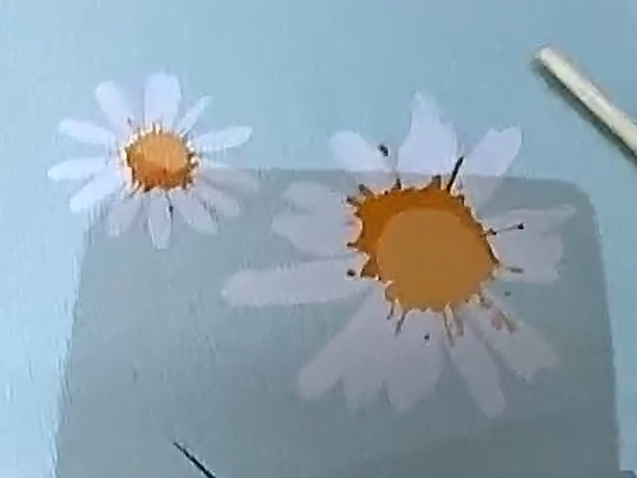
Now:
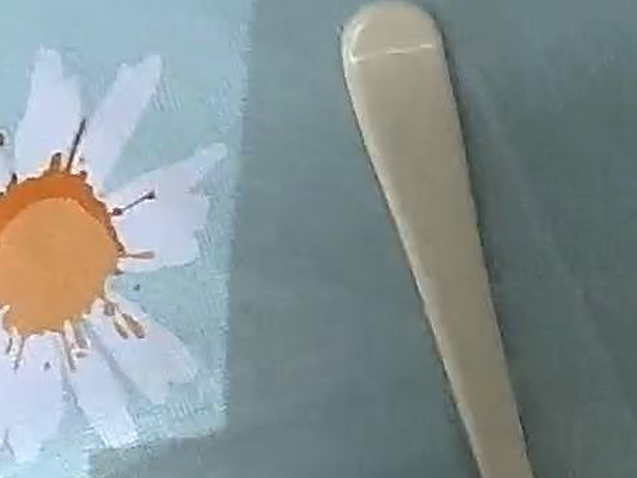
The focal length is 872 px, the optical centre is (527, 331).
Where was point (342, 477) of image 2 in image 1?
out of view
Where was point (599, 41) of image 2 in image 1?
out of view
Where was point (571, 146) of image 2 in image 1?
out of view
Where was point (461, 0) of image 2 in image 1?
out of view
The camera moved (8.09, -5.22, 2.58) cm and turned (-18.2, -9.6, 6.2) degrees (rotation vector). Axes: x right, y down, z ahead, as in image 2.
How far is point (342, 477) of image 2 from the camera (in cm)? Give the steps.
In image 1: out of view, so can't triangulate
Estimated depth ≈ 12.9 cm
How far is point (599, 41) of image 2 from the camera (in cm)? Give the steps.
In image 1: out of view, so can't triangulate
Estimated depth ≈ 14.6 cm
